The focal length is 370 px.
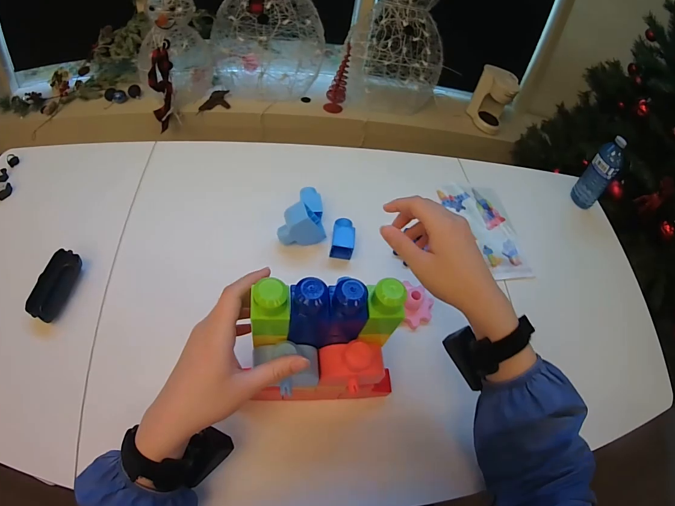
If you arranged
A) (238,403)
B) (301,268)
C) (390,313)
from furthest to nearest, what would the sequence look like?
(301,268)
(390,313)
(238,403)

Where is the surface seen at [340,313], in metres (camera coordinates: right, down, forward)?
(0.003, 0.051, 0.307)

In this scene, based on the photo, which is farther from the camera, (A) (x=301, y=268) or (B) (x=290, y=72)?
(B) (x=290, y=72)

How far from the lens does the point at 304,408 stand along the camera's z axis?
1.320 feet

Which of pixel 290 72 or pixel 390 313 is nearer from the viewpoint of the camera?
pixel 390 313

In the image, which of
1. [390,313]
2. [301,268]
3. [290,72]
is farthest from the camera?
[290,72]

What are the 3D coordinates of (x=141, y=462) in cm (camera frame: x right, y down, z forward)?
(-15.4, 17.4, 23.6)

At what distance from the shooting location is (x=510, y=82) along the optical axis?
1.287m

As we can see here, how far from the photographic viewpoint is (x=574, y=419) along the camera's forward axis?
27.3cm

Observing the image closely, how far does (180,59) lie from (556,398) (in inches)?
55.98

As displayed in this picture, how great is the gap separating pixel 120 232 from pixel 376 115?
1099mm

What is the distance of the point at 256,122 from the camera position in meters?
1.256

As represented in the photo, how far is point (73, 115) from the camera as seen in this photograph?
1.070m

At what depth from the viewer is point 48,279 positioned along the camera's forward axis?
0.392 m

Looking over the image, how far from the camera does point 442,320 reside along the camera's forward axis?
1.618 feet

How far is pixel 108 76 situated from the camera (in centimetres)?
121.3

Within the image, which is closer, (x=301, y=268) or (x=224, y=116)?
(x=301, y=268)

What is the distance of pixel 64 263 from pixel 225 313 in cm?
31.8

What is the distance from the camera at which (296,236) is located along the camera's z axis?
51.0 centimetres

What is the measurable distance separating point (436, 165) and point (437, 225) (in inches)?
14.24

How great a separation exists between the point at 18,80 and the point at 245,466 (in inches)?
74.62

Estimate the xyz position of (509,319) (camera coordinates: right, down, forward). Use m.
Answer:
(0.162, 0.064, 0.318)

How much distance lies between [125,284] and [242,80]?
3.425 ft
